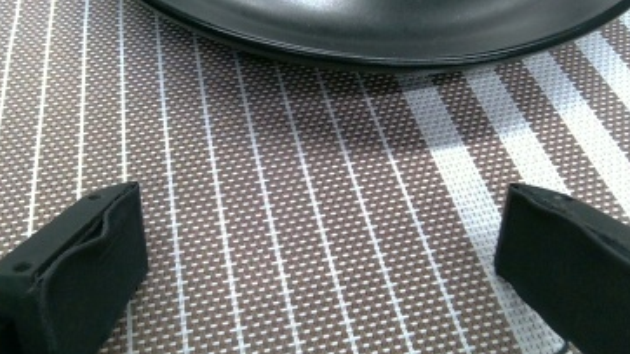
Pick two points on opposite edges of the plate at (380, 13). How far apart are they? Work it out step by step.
Physical size ≈ 11.8 cm
Opposite edges: (174, 19), (613, 19)
Size in the image = 613 - 174 = 439 px
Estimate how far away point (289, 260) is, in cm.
9.8
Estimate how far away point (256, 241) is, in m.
0.100
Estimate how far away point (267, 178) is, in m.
0.108
